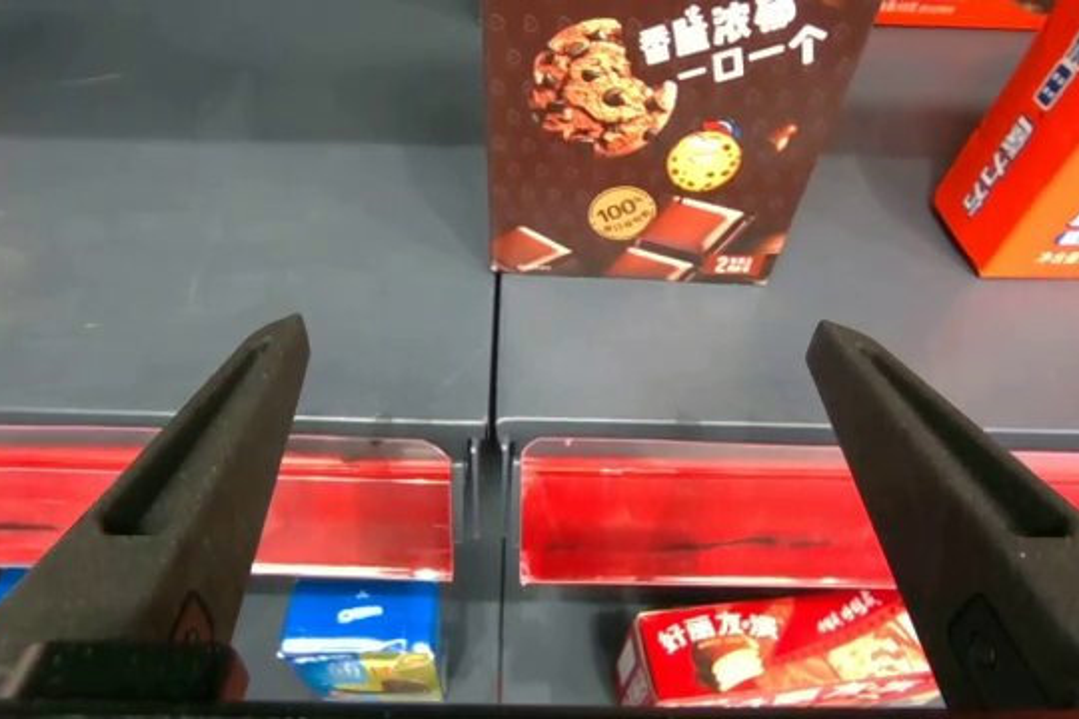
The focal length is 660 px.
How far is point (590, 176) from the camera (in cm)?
19.1
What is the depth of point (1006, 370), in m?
0.201
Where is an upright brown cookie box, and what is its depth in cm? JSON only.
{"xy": [680, 130], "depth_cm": 17.9}
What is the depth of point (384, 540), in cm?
18.9
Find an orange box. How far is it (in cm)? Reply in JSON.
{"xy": [1060, 140], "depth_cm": 19.4}
